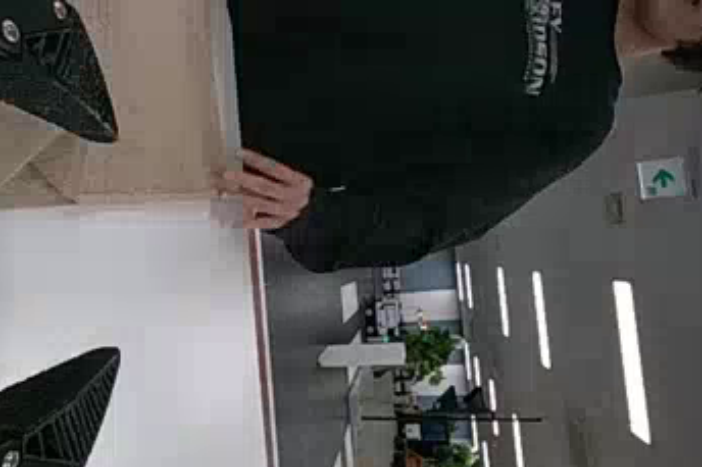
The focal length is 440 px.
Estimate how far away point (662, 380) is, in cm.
314.4
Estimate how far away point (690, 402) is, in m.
2.84
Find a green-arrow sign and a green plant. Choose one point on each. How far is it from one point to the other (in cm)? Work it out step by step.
Green-arrow sign: at (666, 180), depth ≈ 259.3 cm
Green plant: at (431, 353), depth ≈ 901.0 cm
Gap in the image plane ≈ 271.5 cm
Depth gap = 901.0 − 259.3 = 641.7 cm
Total distance = √(gap in the image plane² + depth gap²) = √(271.5² + 641.7²) = 696.8 cm
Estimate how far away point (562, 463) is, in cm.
557.7
